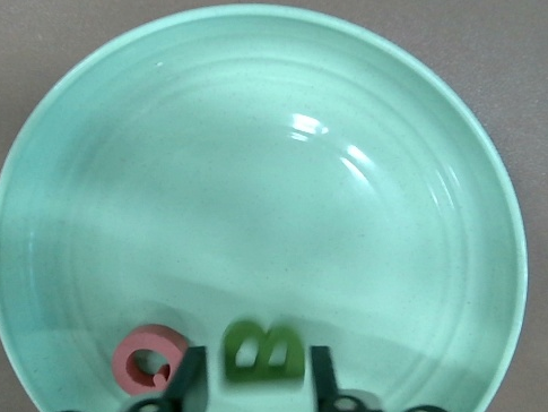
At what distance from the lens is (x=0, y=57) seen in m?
0.177

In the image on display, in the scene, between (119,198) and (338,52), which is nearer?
(338,52)

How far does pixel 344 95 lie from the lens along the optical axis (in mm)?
161

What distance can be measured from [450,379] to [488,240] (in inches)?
2.28

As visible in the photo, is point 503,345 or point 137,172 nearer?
point 503,345

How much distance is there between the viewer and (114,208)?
18.0 centimetres

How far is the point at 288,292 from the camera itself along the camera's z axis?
0.181 metres

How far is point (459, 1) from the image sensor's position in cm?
15.9

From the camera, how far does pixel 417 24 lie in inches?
6.36

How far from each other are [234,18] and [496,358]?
0.493 ft

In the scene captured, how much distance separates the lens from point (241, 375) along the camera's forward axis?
15.7cm

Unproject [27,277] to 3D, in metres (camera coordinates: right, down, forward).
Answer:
(-0.099, 0.029, 0.177)

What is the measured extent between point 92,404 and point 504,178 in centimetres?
18.6

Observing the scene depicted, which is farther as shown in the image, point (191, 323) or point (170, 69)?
point (191, 323)

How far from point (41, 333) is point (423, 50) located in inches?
7.45

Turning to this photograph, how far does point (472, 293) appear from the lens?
0.165m

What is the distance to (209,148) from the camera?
17.3cm

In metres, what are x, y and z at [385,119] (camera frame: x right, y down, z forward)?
(0.041, -0.032, 0.161)

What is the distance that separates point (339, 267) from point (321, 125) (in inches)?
2.26

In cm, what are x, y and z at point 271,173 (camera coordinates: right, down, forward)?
(-0.1, -1.3, 17.3)

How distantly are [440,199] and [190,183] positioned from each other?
0.098 m
